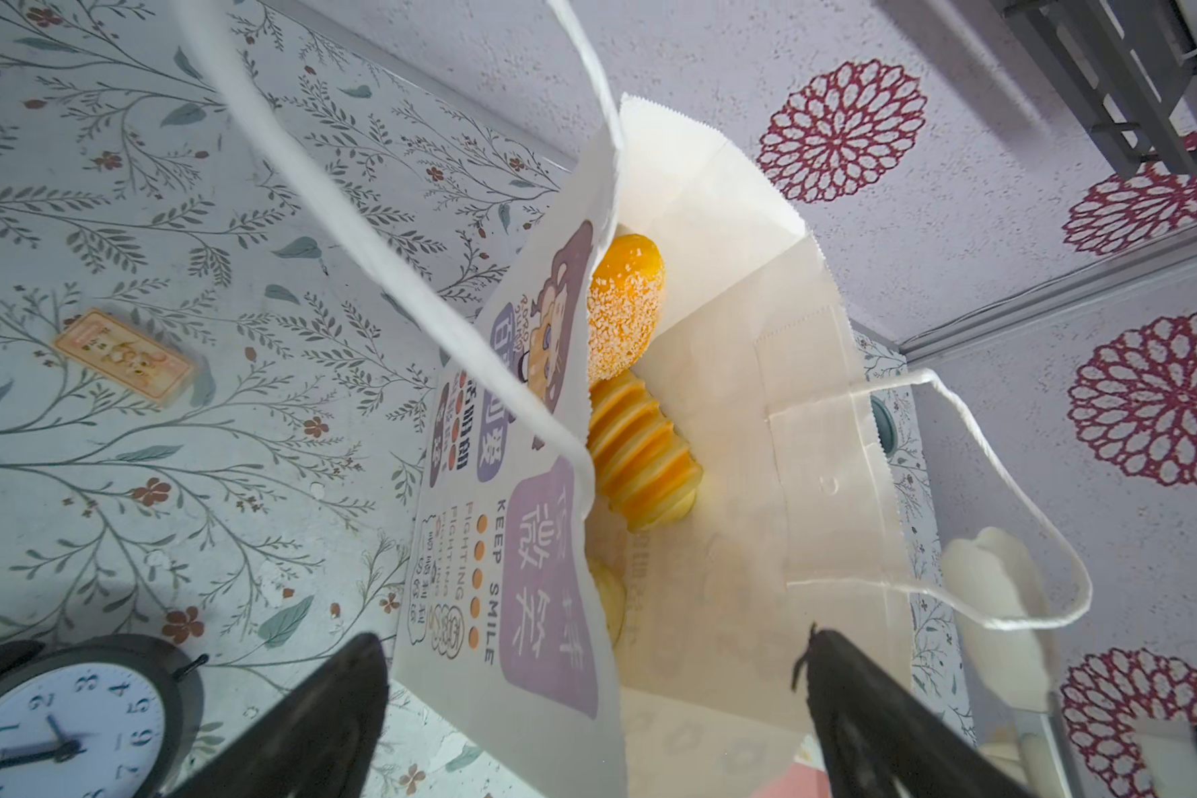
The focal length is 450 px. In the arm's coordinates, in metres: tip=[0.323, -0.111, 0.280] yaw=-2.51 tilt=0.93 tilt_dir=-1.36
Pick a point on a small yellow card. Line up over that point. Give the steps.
Small yellow card: at (99, 340)
Where the gripper would land: (438, 616)
Gap right in the image ≈ -0.193 m
Gap up in the image ≈ 0.143 m
Image right, in the arm's axes = (cos(yaw), sin(yaw)) = (cos(-2.51), sin(-2.51)) = (-0.807, -0.590)
Image up, in the arm's axes = (-sin(yaw), cos(yaw)) = (0.590, -0.807)
Move = gap right * image right + gap up * image up = -0.193 * (-0.807, -0.590) + 0.143 * (0.590, -0.807) = (0.240, -0.002) m
Goal = tip + move = (0.323, -0.111) + (0.240, -0.002) = (0.563, -0.113) m
Length of the move = sqrt(0.240^2 + (-0.002)^2) = 0.240 m
Lined up before the move (within 0.02 m)? 0.240 >= 0.02, so no
